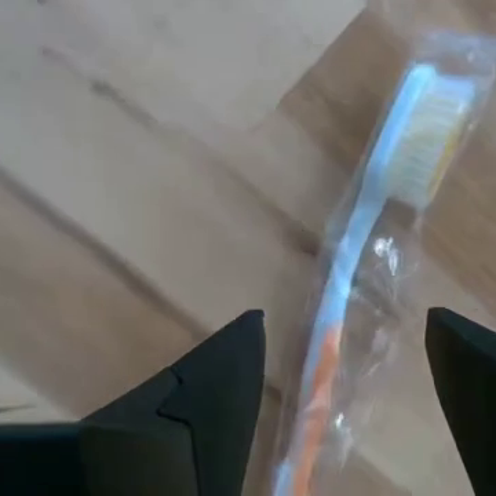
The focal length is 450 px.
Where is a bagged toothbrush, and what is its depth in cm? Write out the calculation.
Position in the image: (361, 317)
Edges: (321, 247), (411, 275)
Span in the image = sqrt((411 - 321)^2 + (275 - 247)^2) = 94 px
Real span ≈ 2.4 cm
Depth = focal length * real span / span in the image = 450 * 2.4 / 94 = 11.5 cm
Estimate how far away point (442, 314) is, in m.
0.101
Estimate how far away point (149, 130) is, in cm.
10.8
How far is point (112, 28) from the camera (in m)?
0.103
